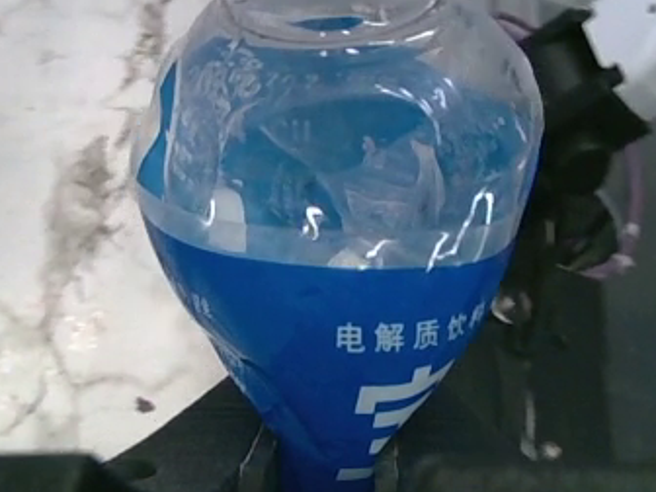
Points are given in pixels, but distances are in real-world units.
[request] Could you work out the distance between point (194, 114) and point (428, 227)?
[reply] 2.9cm.
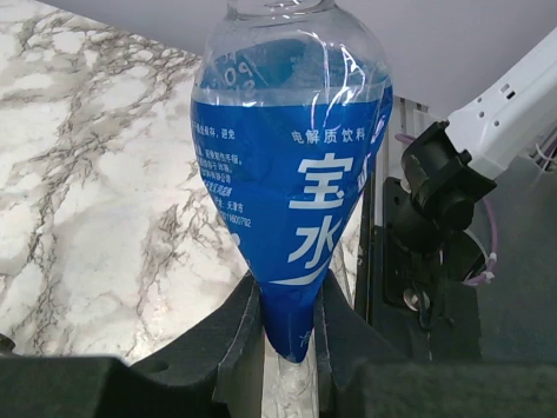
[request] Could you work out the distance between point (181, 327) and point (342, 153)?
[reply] 34.5cm.
